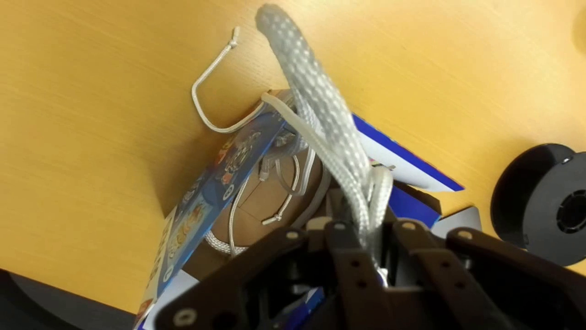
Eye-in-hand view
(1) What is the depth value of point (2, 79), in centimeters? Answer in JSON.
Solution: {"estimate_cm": 39.3}
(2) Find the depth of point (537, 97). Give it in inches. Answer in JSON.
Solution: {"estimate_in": 21.6}
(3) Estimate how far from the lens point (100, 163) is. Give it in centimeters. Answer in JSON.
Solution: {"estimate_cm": 43.8}
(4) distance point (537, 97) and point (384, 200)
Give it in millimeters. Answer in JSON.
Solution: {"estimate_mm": 557}
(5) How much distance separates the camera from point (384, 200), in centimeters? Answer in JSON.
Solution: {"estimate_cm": 14.2}
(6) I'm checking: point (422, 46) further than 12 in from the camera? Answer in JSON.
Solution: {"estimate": true}
